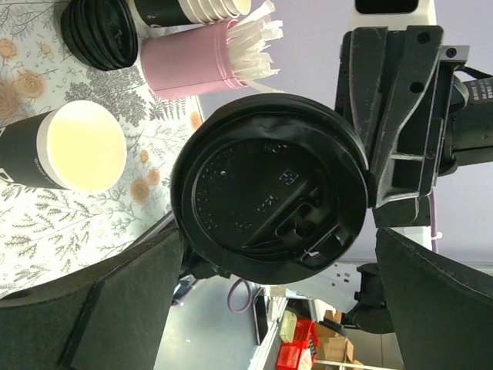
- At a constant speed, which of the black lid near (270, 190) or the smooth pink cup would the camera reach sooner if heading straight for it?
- The black lid
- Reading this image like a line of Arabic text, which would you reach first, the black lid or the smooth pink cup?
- The black lid
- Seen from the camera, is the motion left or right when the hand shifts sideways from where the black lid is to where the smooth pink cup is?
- Left
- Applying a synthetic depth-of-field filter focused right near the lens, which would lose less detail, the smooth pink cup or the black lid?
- The black lid
